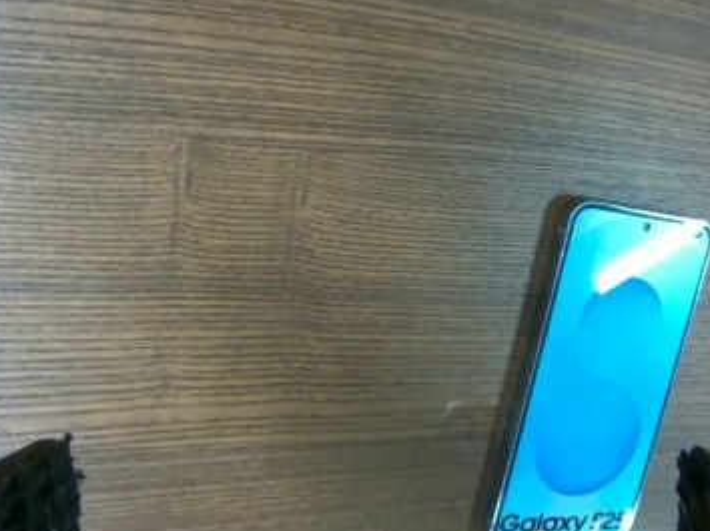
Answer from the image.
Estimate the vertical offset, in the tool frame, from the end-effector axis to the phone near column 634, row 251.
The gripper should go 0.038 m down.
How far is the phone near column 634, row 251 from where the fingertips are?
It measures 0.186 m.
